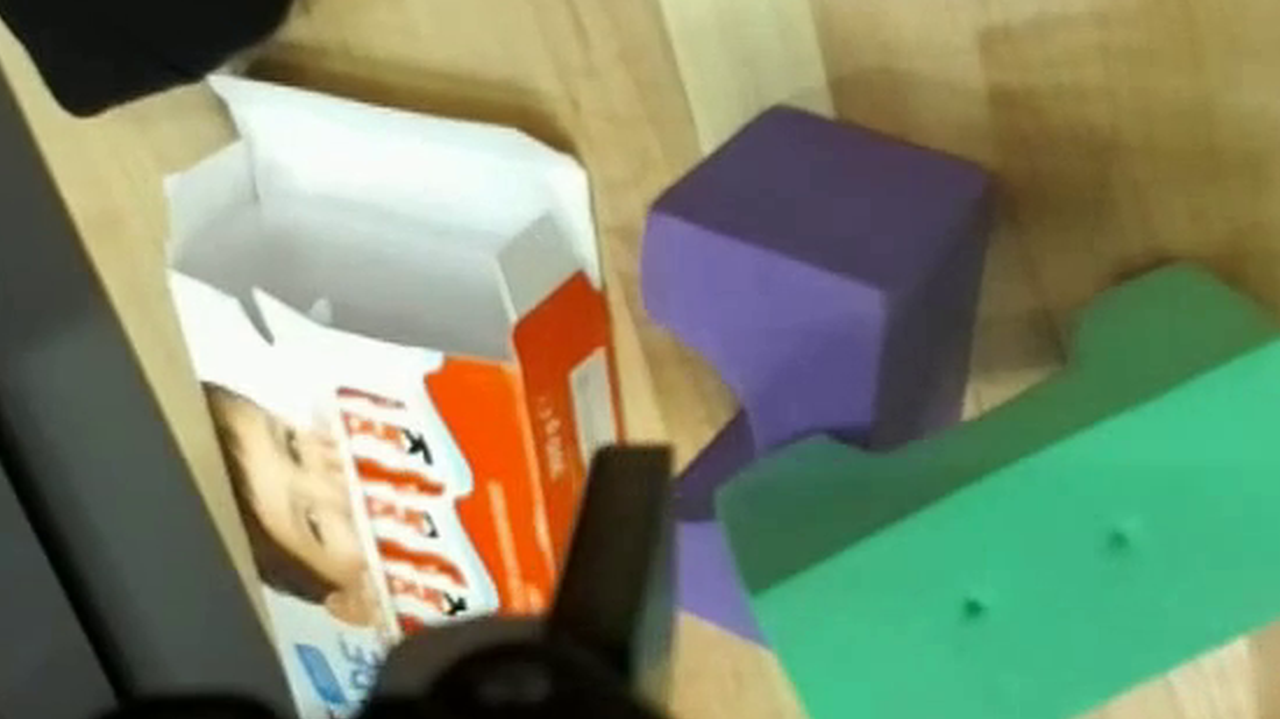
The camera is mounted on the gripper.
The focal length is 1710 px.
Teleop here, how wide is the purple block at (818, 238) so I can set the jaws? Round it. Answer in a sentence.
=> The estimated width of the purple block at (818, 238) is 5 centimeters.
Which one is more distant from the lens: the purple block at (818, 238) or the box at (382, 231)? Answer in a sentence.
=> In terms of distance to the camera, between the purple block at (818, 238) and the box at (382, 231) the larger belongs to the box.
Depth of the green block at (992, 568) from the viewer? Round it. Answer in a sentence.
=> The green block at (992, 568) sits 21 centimeters from the camera.
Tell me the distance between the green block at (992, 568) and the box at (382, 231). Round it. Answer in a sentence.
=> Measured point to point, the green block at (992, 568) and the box at (382, 231) are 16 centimeters apart.
